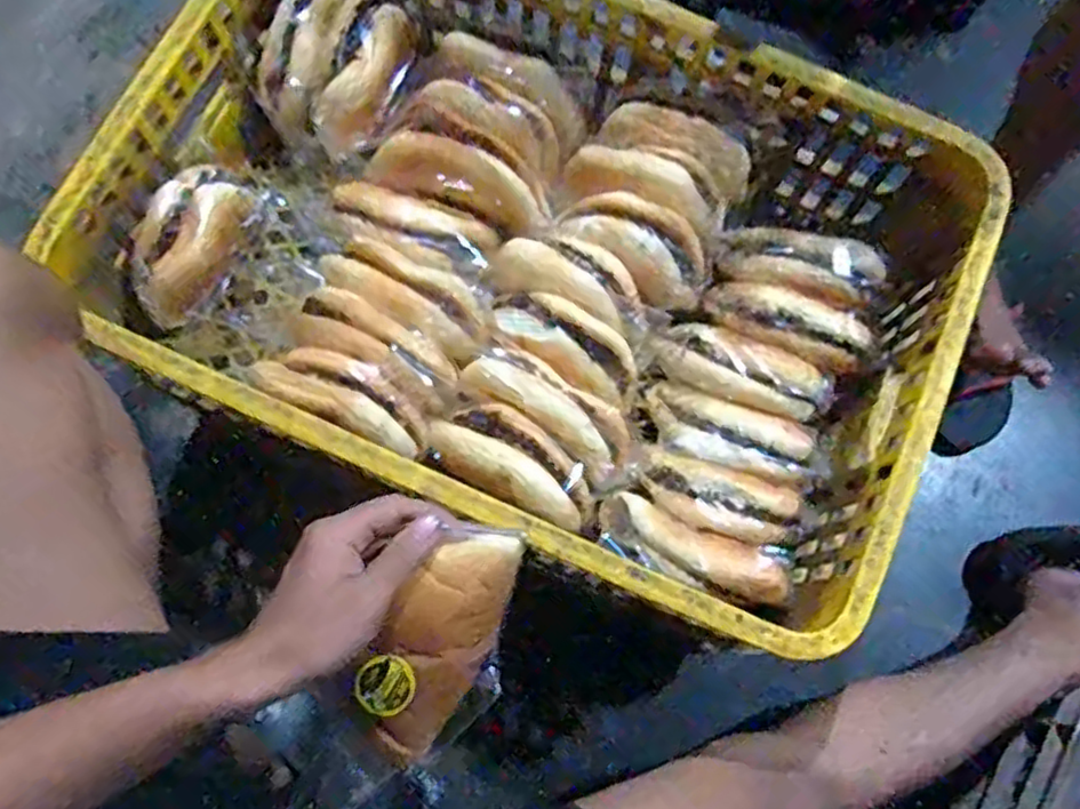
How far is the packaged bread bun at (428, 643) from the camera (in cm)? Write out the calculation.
Endpoints: (511, 531), (384, 749)
Real size ≈ 13.4 cm
Size in the image = √((511 − 384)² + (749 − 531)²) = 252 px
Focal length ≈ 770 px
Distance = focal length × real size ÷ size in the image = 770 × 13.4 ÷ 252 = 40.9 cm
